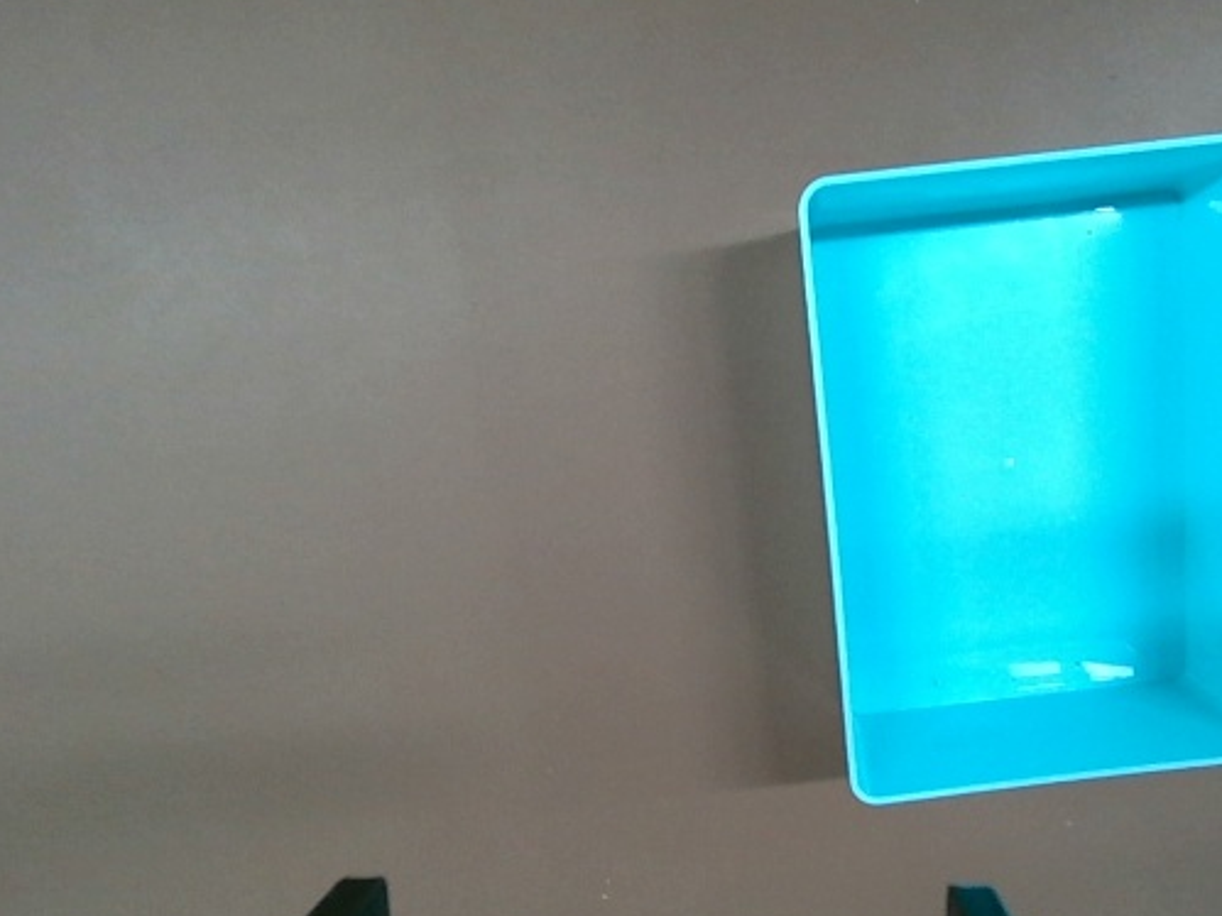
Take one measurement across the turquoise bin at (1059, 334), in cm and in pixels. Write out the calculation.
Physical span ≈ 32.3 cm
Edges: (1048, 154), (1104, 774)
Apparent span = √((1104 - 1048)² + (774 - 154)²) = 623 px
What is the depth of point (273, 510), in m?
0.57
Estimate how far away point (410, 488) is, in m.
0.57
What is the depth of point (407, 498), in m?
0.57
